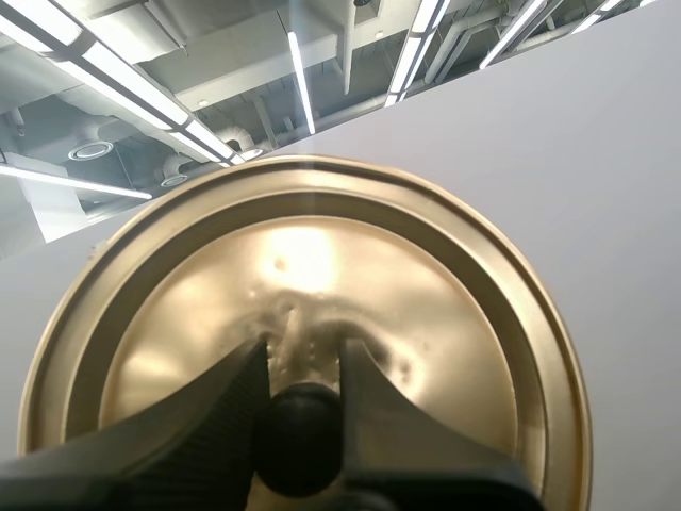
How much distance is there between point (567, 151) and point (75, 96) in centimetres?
253.6

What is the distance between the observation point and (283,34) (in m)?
2.337

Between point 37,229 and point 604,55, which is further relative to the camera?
point 37,229

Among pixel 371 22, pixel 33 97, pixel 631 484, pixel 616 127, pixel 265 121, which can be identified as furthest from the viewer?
pixel 265 121

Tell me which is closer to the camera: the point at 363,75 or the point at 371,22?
the point at 371,22

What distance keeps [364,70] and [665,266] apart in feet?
10.495

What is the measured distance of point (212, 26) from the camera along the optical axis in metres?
2.133

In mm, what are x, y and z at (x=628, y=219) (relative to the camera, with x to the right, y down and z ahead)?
(205, -25, 300)

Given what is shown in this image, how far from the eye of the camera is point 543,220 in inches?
12.04

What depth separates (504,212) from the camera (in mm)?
310

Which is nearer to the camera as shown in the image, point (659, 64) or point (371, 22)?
point (659, 64)

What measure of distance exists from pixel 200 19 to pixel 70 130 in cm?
103.3

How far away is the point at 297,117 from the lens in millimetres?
3146

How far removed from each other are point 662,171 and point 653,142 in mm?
26

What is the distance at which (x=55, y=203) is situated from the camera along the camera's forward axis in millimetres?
2425

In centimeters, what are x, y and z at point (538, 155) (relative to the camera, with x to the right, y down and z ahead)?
(14.9, -7.7, 32.2)

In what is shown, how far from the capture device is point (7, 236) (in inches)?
84.78

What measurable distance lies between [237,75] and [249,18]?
46.4cm

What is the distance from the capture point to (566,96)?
0.336m

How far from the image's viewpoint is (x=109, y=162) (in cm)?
276.3

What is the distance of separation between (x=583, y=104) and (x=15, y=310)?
0.458m

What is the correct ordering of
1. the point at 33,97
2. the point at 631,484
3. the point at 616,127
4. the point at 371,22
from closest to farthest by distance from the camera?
the point at 631,484 < the point at 616,127 < the point at 33,97 < the point at 371,22

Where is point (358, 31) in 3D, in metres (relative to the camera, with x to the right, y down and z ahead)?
(0.063, -1.397, 2.574)
